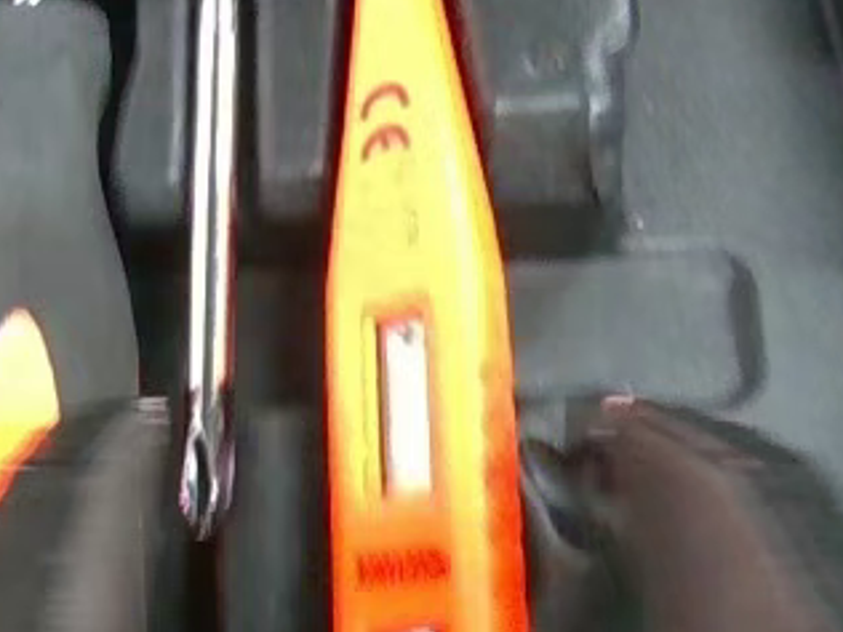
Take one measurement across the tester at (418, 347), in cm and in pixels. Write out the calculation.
Real size ≈ 1.8 cm
Edges: (328, 350), (509, 345)
Size in the image = √((509 − 328)² + (350 − 345)²) = 181 px
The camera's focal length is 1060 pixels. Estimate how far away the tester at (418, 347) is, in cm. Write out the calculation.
Depth = focal length × real size ÷ size in the image = 1060 × 1.8 ÷ 181 = 10.5 cm
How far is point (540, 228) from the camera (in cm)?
11.9
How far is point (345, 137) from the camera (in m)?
0.114
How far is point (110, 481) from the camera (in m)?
0.093
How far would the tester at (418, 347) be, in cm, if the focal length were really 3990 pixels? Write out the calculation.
Depth = focal length × real size ÷ size in the image = 3990 × 1.8 ÷ 181 = 39.7 cm
